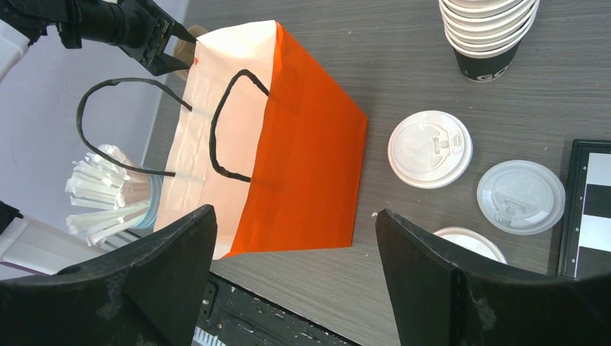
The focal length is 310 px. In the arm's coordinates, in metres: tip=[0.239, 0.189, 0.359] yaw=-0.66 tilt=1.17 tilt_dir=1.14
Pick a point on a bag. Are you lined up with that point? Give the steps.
Bag: pixel (266, 158)
Spot straight below the gripper: (414, 239)
Error right in the picture ≈ -0.080 m
Error up in the picture ≈ 0.063 m
Picture right, in the arm's axes = (cos(yaw), sin(yaw)) = (cos(-0.66), sin(-0.66)) = (0.790, -0.613)
Picture up, in the arm's axes = (-sin(yaw), cos(yaw)) = (0.613, 0.790)
Move = error right · picture right + error up · picture up = -0.080 · (0.790, -0.613) + 0.063 · (0.613, 0.790) = (-0.025, 0.099) m
Goal = tip + move = (0.239, 0.189) + (-0.025, 0.099) = (0.214, 0.288) m
Length of the move = √((-0.025)² + 0.099²) = 0.102 m
Lined up (within 0.02 m)? 0.102 ≥ 0.02, so no
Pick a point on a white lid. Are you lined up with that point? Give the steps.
White lid: pixel (520, 189)
Spot straight below the gripper: (414, 239)
Error right in the picture ≈ 0.135 m
Error up in the picture ≈ 0.057 m
Picture right, in the arm's axes = (cos(yaw), sin(yaw)) = (cos(-0.66), sin(-0.66)) = (0.790, -0.613)
Picture up, in the arm's axes = (-sin(yaw), cos(yaw)) = (0.613, 0.790)
Move = error right · picture right + error up · picture up = 0.135 · (0.790, -0.613) + 0.057 · (0.613, 0.790) = (0.142, -0.038) m
Goal = tip + move = (0.239, 0.189) + (0.142, -0.038) = (0.381, 0.151) m
Length of the move = √(0.142² + (-0.038)²) = 0.147 m
Lined up (within 0.02 m)? 0.147 ≥ 0.02, so no
